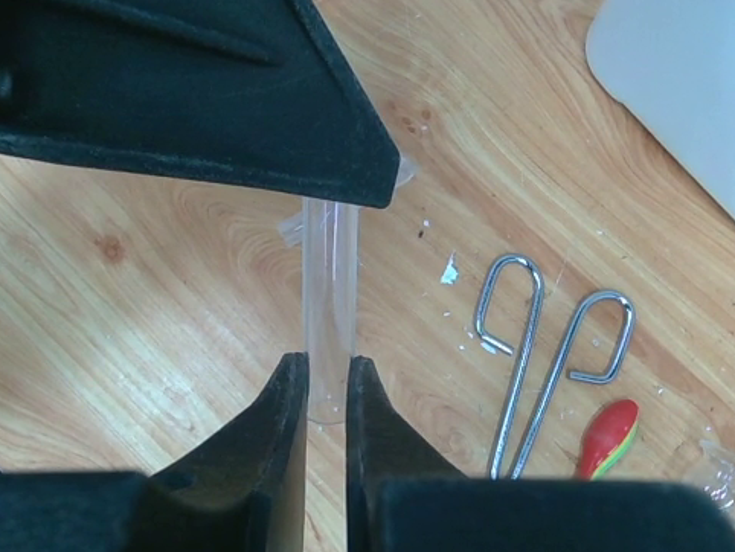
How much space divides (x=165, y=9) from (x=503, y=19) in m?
0.268

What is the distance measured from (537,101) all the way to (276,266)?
0.533 feet

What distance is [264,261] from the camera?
0.992 feet

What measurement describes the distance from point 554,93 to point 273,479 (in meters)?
0.295

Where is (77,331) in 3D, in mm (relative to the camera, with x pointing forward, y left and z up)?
(295, 147, -28)

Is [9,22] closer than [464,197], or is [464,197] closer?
[9,22]

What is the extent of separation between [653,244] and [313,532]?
0.736 ft

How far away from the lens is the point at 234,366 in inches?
11.57

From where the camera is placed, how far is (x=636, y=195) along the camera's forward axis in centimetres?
31.1

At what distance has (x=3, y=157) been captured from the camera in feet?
1.014

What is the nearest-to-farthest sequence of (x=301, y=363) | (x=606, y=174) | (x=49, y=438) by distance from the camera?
(x=301, y=363) → (x=49, y=438) → (x=606, y=174)

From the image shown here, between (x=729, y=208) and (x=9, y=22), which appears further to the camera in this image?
(x=729, y=208)

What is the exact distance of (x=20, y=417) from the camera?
28.8cm

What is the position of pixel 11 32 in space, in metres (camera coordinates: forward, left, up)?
(0.086, 0.052, 0.036)

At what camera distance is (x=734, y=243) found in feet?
1.009

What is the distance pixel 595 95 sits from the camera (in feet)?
1.045

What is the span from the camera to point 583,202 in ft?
1.016

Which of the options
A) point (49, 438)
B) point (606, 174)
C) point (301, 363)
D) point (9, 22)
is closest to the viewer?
point (9, 22)

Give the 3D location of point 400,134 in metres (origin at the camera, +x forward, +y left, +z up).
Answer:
(0.314, -0.017, 0.074)

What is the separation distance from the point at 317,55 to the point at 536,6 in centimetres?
25.9

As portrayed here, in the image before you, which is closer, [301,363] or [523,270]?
[301,363]

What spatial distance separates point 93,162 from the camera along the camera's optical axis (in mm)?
93

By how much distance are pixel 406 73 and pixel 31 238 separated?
0.702 ft
